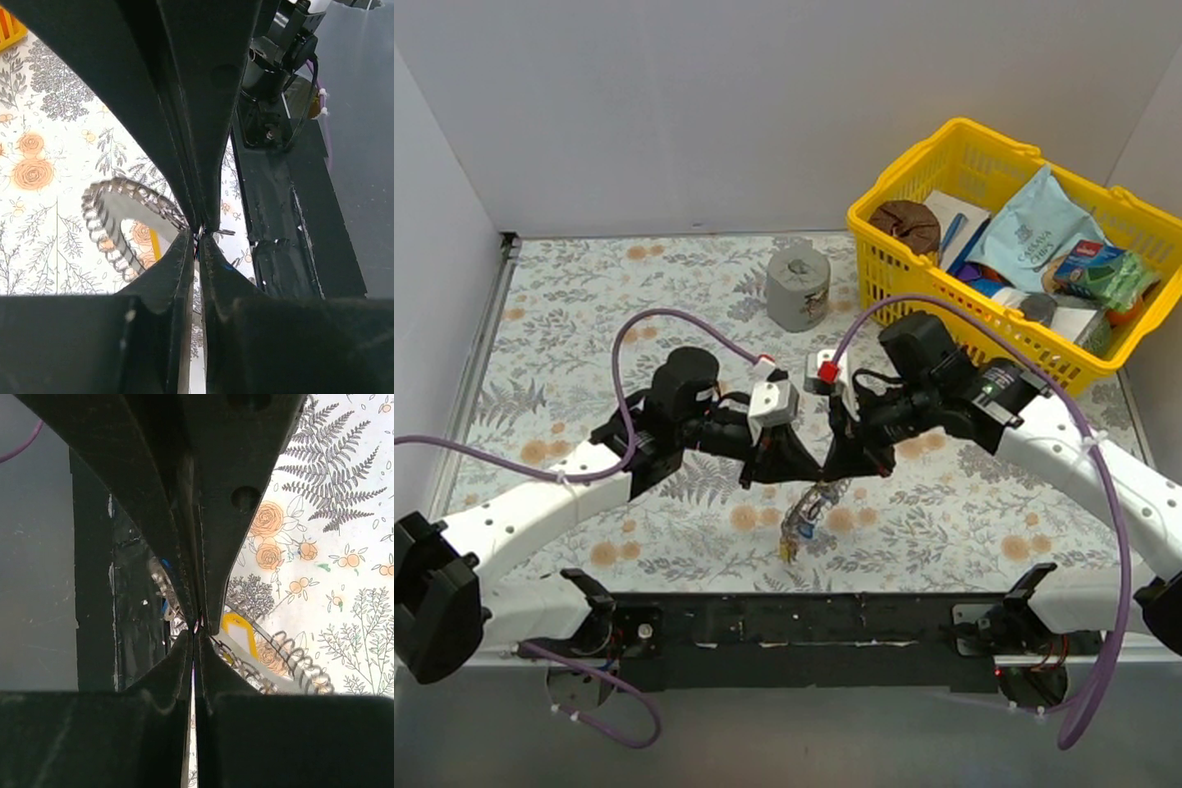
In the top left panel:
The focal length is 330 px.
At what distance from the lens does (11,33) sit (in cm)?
42.2

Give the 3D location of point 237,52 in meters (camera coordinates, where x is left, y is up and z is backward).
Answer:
(-0.009, 0.033, -0.075)

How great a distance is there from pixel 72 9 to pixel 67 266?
300 millimetres

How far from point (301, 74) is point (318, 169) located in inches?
6.95

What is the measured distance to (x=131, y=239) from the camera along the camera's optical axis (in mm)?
347

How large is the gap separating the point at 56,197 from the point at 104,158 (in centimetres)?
7.1

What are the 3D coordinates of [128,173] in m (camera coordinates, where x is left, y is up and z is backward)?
(0.079, 0.027, -0.380)

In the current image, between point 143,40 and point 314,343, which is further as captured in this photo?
point 143,40

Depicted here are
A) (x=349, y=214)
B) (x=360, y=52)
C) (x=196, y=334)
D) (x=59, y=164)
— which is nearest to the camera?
(x=196, y=334)

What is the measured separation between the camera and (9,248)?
12.72 inches

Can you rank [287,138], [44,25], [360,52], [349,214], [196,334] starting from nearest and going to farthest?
[44,25], [196,334], [349,214], [287,138], [360,52]

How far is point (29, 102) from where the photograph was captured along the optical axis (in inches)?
15.94

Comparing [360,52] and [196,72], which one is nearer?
[196,72]

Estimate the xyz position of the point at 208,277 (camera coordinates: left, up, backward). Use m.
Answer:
(-0.003, -0.022, -0.091)

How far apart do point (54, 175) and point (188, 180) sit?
0.963 ft

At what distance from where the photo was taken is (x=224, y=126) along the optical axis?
9.7cm

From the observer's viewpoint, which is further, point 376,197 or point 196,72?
point 376,197

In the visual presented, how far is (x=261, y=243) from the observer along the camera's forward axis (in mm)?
366

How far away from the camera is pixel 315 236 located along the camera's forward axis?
0.380 m

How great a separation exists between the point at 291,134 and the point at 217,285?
1.281 ft

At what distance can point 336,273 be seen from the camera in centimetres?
36.3

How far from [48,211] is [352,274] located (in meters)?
0.341

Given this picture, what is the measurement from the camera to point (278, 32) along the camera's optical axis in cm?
34.5
